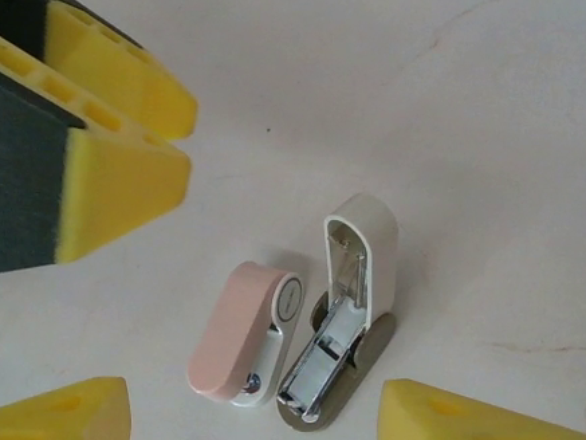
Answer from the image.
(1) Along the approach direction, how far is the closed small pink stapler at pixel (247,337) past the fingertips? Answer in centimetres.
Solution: approx. 11 cm
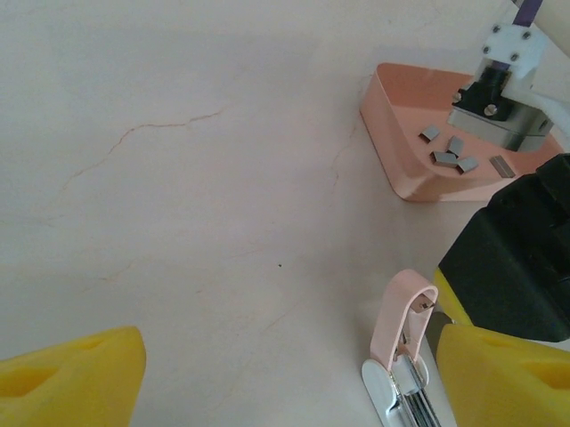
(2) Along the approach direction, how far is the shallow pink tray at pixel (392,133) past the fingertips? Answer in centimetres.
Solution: approx. 21 cm
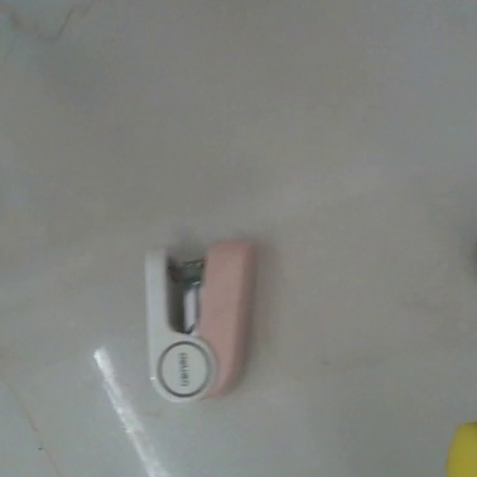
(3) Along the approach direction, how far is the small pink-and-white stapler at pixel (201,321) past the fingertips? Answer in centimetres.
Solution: approx. 10 cm
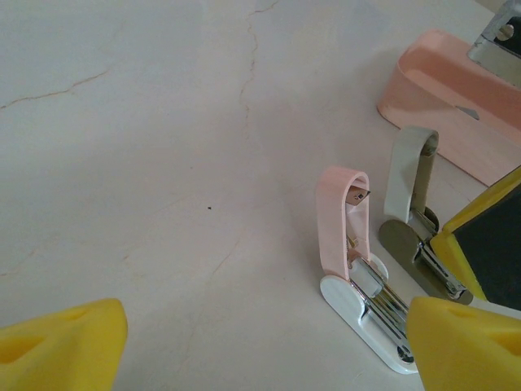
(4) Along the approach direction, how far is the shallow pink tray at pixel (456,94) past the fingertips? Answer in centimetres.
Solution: approx. 29 cm
